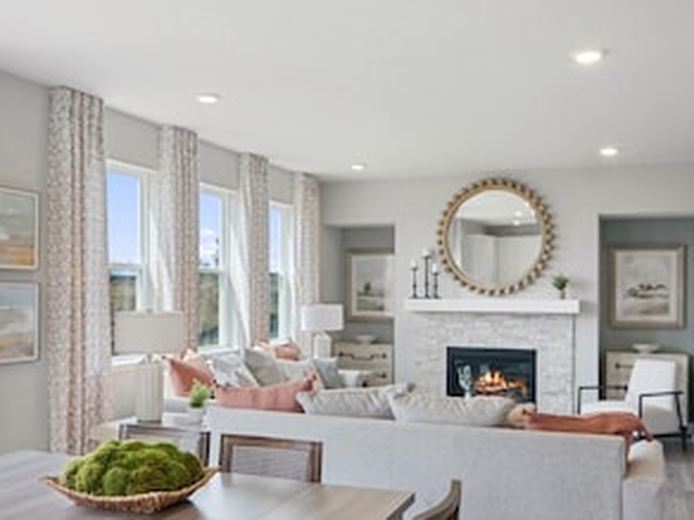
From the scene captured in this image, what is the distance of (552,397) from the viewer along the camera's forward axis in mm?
7632

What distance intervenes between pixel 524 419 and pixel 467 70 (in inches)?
82.3

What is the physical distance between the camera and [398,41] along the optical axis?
3934 millimetres

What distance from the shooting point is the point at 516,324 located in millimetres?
7821

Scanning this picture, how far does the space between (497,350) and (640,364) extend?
154 cm

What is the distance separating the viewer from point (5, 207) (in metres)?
4.45

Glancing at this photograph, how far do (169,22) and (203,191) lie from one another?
120 inches

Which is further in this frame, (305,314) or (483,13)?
(305,314)

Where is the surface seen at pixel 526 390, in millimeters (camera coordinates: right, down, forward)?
(1867, 1368, 7773)

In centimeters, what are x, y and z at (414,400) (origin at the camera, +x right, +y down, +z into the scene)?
(32, 67, 353)

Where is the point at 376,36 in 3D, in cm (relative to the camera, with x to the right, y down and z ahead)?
(15, -112, 386)

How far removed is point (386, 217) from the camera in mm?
8513

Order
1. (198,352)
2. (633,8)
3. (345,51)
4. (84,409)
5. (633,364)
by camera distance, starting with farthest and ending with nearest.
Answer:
(633,364) → (198,352) → (84,409) → (345,51) → (633,8)

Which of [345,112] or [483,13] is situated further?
[345,112]

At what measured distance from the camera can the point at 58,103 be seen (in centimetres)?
484

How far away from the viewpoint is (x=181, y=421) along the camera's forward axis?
4.75 m

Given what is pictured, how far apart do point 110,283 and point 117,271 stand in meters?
0.16

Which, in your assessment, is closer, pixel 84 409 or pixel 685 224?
pixel 84 409

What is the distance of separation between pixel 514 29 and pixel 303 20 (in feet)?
3.39

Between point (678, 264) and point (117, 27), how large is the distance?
615 centimetres

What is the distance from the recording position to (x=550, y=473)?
3164 mm

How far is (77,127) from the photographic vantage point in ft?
16.2

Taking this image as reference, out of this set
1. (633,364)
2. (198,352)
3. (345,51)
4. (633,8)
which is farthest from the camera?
(633,364)
